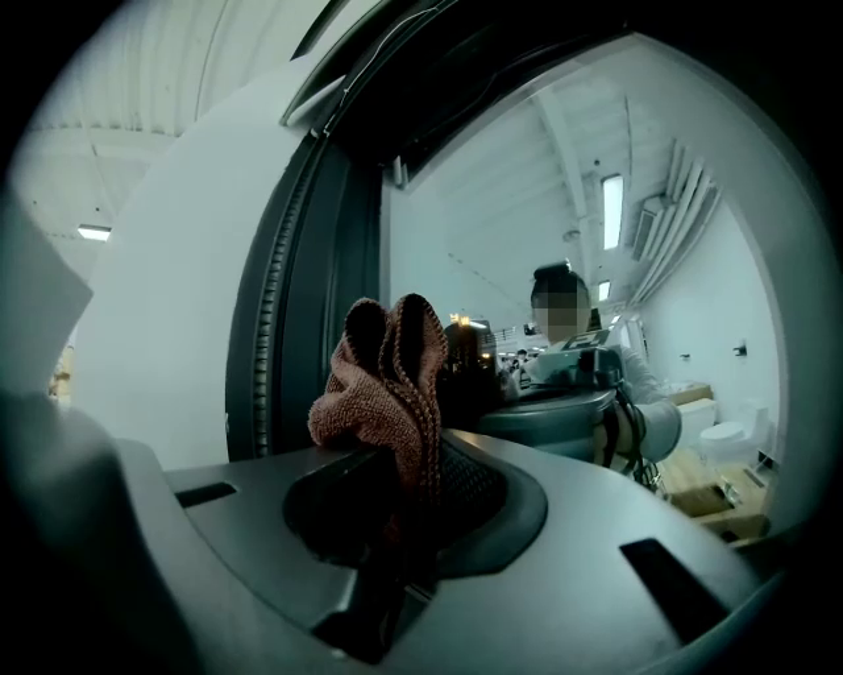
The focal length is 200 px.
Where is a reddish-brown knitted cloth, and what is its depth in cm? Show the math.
Position in the image: (387, 359)
Endpoints: (323, 396), (435, 400)
Apparent size = √((435 − 323)² + (400 − 396)²) = 112 px
Real size ≈ 5.2 cm
Depth = focal length × real size / apparent size = 200 × 5.2 / 112 = 9.3 cm
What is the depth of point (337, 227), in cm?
30.8
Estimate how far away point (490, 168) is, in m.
1.340
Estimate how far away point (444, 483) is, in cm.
8.3
